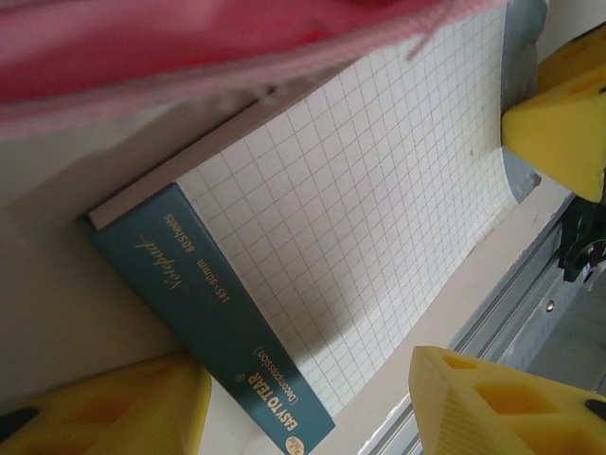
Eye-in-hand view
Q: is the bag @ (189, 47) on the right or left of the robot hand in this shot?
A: left
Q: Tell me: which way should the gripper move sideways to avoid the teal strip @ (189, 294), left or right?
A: right
